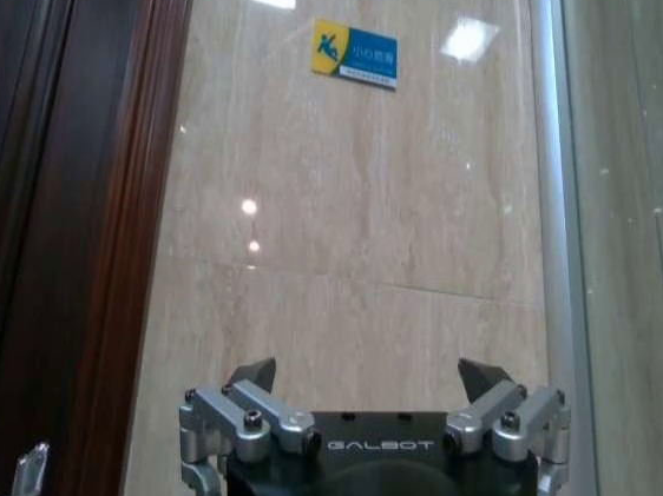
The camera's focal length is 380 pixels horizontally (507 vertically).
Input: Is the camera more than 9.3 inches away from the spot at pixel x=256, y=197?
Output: yes
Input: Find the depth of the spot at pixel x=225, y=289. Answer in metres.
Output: Somewhere near 0.440 metres.
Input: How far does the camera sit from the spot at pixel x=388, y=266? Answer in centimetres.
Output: About 47.6 centimetres from the camera.
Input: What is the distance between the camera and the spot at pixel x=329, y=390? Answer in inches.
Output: Looks like 17.2 inches.
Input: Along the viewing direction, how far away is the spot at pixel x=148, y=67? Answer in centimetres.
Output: Around 45.5 centimetres.
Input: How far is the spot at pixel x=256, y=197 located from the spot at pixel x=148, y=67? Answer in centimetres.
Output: Straight line: 16.9 centimetres.
